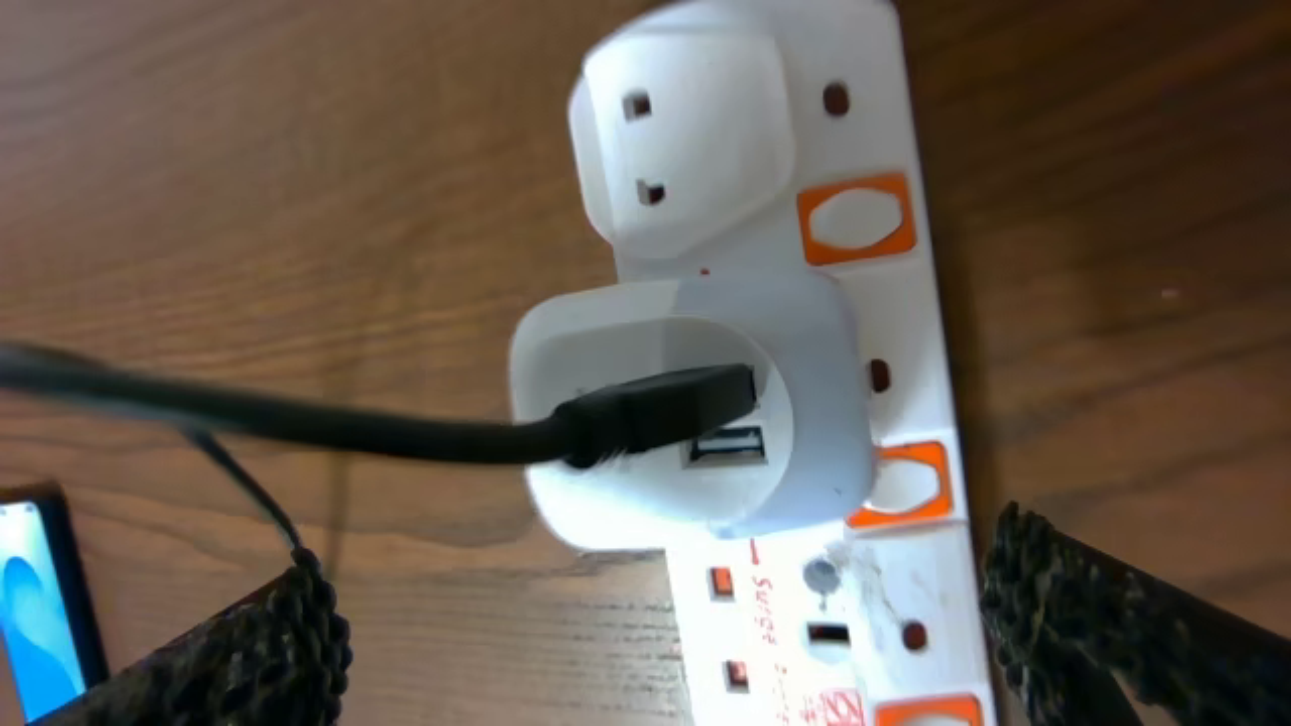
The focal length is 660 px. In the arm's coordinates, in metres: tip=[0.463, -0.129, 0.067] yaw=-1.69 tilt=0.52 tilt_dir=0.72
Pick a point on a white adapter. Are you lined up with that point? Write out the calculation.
White adapter: pixel (763, 476)
Going straight down, the gripper lands at: (688, 547)
Error right in the picture ≈ 0.013 m
Error up in the picture ≈ 0.015 m
Picture right, in the arm's axes = (cos(yaw), sin(yaw)) = (cos(-1.69), sin(-1.69)) = (-0.119, -0.993)
Picture up, in the arm's axes = (-sin(yaw), cos(yaw)) = (0.993, -0.119)
Move = error right · picture right + error up · picture up = 0.013 · (-0.119, -0.993) + 0.015 · (0.993, -0.119) = (0.013, -0.015) m
Target = tip + move = (0.463, -0.129) + (0.013, -0.015) = (0.476, -0.144) m
Distance to move = √(0.013² + (-0.015)²) = 0.01985 m
Lined up (within 0.02 m)? 0.01985 < 0.02, so yes
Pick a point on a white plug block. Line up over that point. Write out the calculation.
White plug block: pixel (678, 107)
Going straight down, the gripper lands at: (688, 547)
Error right in the picture ≈ -0.012 m
Error up in the picture ≈ 0.082 m
Picture right, in the arm's axes = (cos(yaw), sin(yaw)) = (cos(-1.69), sin(-1.69)) = (-0.119, -0.993)
Picture up, in the arm's axes = (-sin(yaw), cos(yaw)) = (0.993, -0.119)
Move = error right · picture right + error up · picture up = -0.012 · (-0.119, -0.993) + 0.082 · (0.993, -0.119) = (0.083, 0.002) m
Target = tip + move = (0.463, -0.129) + (0.083, 0.002) = (0.546, -0.127) m
Distance to move = √(0.083² + 0.002²) = 0.083 m
Lined up before moving (within 0.02 m)? 0.083 ≥ 0.02, so no
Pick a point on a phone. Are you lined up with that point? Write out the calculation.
Phone: pixel (55, 662)
Going straight down, the gripper lands at: (688, 547)
Error right in the picture ≈ -0.341 m
Error up in the picture ≈ -0.133 m
Picture right, in the arm's axes = (cos(yaw), sin(yaw)) = (cos(-1.69), sin(-1.69)) = (-0.119, -0.993)
Picture up, in the arm's axes = (-sin(yaw), cos(yaw)) = (0.993, -0.119)
Move = error right · picture right + error up · picture up = -0.341 · (-0.119, -0.993) + (-0.133) · (0.993, -0.119) = (-0.091, 0.354) m
Target = tip + move = (0.463, -0.129) + (-0.091, 0.354) = (0.372, 0.225) m
Distance to move = √((-0.091)² + 0.354²) = 0.366 m
Lined up (within 0.02 m)? 0.366 ≥ 0.02, so no
